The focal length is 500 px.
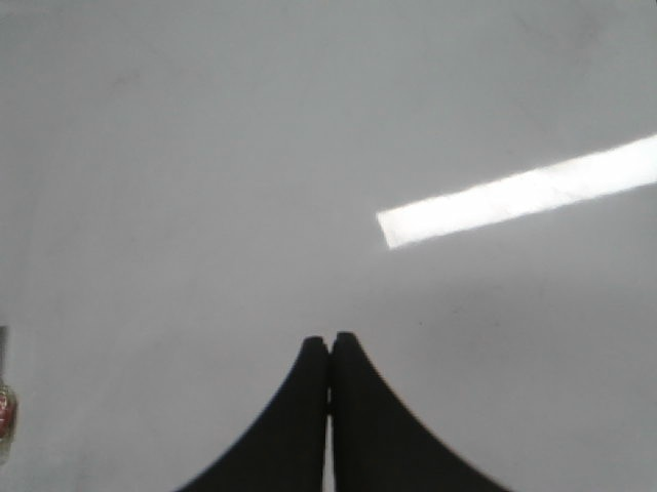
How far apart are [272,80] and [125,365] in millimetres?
208

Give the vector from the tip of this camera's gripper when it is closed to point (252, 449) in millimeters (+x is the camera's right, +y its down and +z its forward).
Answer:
(-12, -2, -46)

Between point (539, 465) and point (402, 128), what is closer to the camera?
point (539, 465)

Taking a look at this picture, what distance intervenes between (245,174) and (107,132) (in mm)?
140

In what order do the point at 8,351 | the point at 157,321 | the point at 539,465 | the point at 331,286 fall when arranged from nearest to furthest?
the point at 539,465 < the point at 331,286 < the point at 157,321 < the point at 8,351

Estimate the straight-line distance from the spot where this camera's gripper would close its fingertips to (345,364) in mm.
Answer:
22

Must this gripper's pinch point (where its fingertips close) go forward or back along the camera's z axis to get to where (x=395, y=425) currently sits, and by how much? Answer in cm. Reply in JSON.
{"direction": "back", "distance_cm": 4.1}

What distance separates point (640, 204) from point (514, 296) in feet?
0.229

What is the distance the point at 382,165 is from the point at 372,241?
0.150 ft

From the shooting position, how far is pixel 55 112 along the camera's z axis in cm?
42.3

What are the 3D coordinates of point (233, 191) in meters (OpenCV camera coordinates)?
(-0.064, -0.029, 0.326)

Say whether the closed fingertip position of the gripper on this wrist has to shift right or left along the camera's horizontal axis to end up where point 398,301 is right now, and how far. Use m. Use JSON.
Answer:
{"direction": "right", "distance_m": 0.034}

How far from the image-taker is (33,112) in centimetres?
43.6

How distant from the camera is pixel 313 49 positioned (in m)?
0.338

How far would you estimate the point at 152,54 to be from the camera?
0.400 metres

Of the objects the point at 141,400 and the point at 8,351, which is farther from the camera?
the point at 8,351

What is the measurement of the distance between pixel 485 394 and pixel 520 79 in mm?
165

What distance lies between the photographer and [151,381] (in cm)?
30.6

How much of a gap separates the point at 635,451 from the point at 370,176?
180 mm

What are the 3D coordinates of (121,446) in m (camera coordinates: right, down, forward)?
(-0.125, 0.125, 0.301)

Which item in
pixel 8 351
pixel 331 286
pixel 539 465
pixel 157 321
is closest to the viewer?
pixel 539 465

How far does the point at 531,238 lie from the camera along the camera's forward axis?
0.247 m

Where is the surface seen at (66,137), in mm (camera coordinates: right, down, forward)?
(-214, -78, 407)

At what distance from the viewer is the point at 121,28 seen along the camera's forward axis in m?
0.426

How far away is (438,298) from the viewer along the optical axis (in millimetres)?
255

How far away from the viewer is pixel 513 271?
24.6 centimetres

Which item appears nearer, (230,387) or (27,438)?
(230,387)
